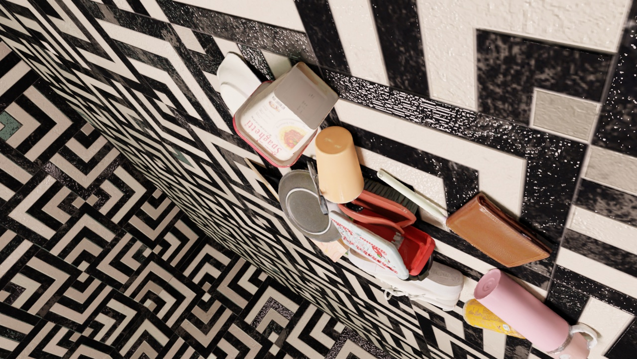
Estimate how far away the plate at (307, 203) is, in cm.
95.9
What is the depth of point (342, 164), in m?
0.704
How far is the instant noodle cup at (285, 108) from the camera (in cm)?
66.2
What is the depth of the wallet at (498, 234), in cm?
64.9
